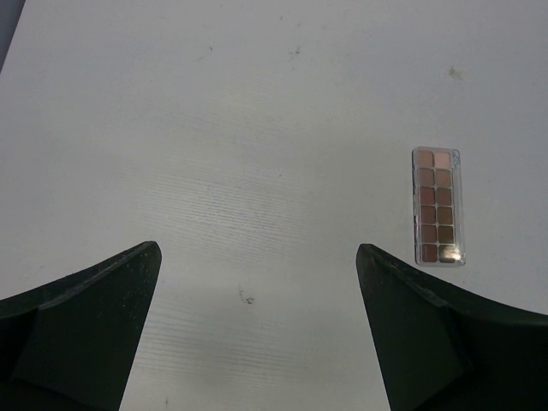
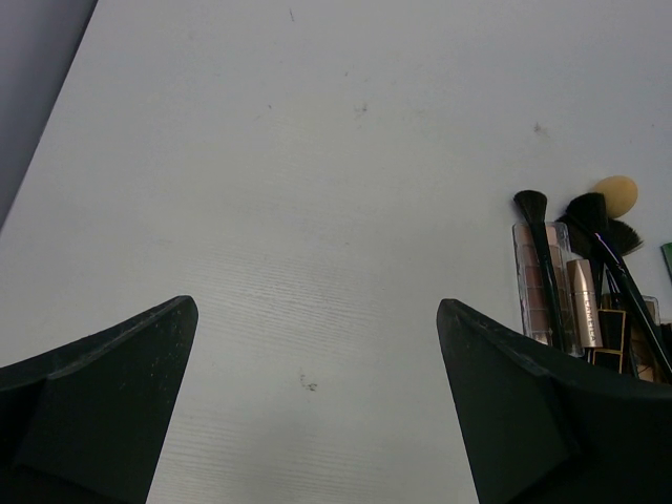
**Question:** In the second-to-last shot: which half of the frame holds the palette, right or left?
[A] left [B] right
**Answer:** B

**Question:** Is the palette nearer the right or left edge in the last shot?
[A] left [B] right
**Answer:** B

